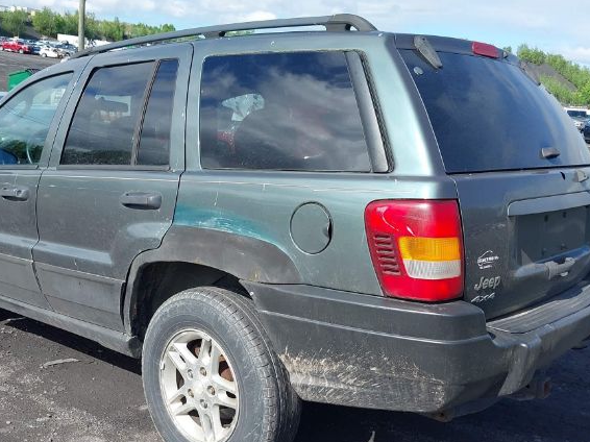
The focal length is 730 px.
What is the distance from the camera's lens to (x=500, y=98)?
11.4 ft

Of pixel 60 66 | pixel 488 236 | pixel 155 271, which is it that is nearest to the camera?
pixel 488 236

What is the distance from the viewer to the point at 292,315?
2.94 meters

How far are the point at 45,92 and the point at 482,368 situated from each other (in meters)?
3.00

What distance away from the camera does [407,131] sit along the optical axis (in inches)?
113

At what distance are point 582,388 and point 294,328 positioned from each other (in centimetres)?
244

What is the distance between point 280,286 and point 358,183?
521mm

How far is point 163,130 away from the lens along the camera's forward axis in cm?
358

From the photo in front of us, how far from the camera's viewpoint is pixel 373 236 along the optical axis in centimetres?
278

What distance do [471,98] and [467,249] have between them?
805 millimetres

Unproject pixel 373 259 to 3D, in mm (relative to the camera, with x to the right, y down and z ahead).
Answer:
(296, 143, 2785)

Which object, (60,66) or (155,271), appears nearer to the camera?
(155,271)

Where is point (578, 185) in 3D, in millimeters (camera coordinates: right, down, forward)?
(1368, -175, 3601)

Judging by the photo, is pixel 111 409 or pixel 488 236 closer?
pixel 488 236

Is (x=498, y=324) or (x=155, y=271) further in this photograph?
(x=155, y=271)

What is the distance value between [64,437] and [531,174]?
2.56 m

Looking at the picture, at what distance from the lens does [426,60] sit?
3.16 meters

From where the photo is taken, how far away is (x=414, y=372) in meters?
2.75

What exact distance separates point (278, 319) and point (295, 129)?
31.8 inches

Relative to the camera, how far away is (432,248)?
273 centimetres

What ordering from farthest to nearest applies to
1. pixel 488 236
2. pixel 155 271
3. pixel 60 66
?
pixel 60 66 → pixel 155 271 → pixel 488 236

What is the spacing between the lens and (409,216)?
273cm

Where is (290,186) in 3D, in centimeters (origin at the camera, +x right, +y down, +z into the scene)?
(-2, -14, 300)
